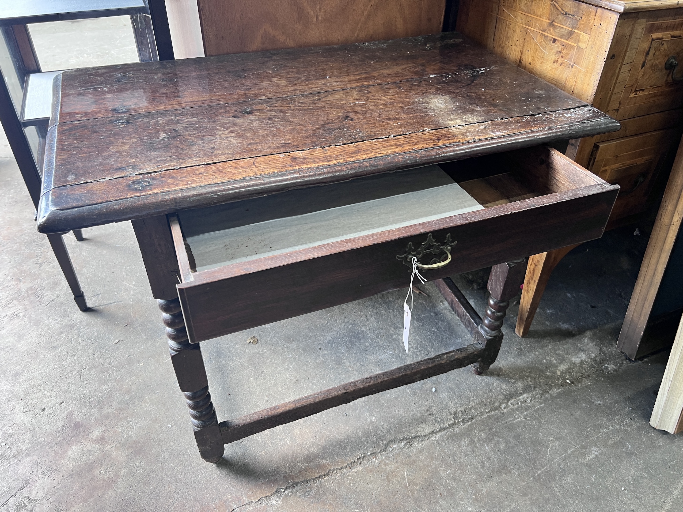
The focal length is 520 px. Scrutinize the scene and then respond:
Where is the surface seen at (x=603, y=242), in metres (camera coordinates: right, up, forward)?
(1.07, 0.05, 2.11)

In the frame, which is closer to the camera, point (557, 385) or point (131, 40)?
point (557, 385)

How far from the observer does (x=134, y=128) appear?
3.56 ft

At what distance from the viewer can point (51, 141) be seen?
103 centimetres

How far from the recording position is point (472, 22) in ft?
5.27

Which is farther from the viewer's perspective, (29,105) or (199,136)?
(29,105)

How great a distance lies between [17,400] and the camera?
1.50m

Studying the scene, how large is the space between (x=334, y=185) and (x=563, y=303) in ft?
3.53

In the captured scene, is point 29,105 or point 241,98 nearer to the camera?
point 241,98

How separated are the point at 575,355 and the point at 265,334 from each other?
1.01 metres

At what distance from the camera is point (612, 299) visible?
1.86m

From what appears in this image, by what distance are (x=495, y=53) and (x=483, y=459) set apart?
1.14 meters

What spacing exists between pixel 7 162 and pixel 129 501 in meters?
2.10

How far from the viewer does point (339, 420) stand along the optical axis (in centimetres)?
146

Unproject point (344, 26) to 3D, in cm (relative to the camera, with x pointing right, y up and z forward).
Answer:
(1, 69, 155)

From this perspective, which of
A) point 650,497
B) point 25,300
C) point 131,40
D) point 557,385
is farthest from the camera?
point 131,40

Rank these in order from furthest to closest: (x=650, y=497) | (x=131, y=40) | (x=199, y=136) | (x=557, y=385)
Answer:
(x=131, y=40)
(x=557, y=385)
(x=650, y=497)
(x=199, y=136)

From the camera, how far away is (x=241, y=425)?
127cm

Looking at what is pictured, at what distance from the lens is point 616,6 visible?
1.14 m

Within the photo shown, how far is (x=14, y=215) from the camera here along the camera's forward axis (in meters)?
2.25

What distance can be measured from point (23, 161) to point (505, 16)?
146cm

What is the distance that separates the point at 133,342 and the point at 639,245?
6.41 ft

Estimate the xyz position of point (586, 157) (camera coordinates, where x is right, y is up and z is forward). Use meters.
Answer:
(0.67, 0.27, 1.42)
